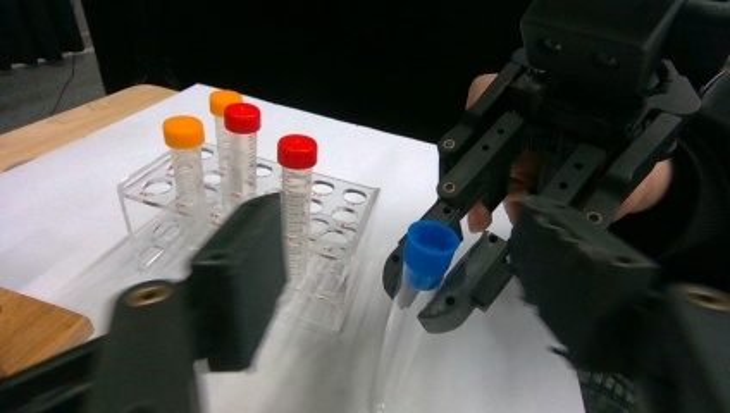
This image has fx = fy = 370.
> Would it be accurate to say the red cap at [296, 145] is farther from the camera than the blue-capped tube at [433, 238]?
yes
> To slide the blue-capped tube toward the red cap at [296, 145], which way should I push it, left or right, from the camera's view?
left
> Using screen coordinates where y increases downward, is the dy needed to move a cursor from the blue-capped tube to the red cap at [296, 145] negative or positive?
negative
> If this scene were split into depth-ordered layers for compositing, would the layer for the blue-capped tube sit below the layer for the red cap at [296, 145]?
no
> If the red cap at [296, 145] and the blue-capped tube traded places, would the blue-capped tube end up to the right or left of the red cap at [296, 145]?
left
